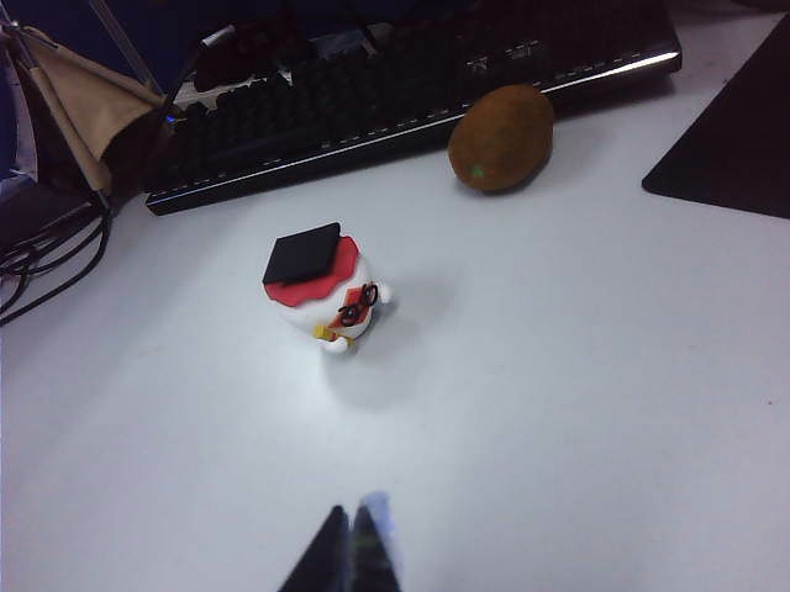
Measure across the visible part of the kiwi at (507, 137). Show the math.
True span ≈ 7.1 cm
Opposite edges: (462, 183), (547, 97)
Span in the image = √((547 − 462)² + (183 − 97)²) = 121 px
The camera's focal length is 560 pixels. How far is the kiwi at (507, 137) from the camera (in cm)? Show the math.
Depth = focal length × true span ÷ span in the image = 560 × 7.1 ÷ 121 = 32.9 cm
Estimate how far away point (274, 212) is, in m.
0.438
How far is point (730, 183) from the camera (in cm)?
29.0
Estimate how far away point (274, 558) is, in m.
0.230
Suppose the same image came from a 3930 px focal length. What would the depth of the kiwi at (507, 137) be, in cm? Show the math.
Depth = focal length × true span ÷ span in the image = 3930 × 7.1 ÷ 121 = 230.6 cm
